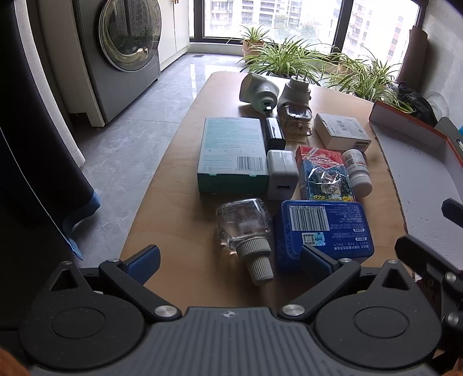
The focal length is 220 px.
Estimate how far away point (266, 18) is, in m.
1.283
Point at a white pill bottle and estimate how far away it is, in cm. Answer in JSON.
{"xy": [354, 161], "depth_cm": 22.3}
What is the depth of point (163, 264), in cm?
17.7
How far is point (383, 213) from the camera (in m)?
0.216
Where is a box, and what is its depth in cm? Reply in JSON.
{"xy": [343, 133], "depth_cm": 26.3}
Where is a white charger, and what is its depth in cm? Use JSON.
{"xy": [283, 174], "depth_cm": 19.1}
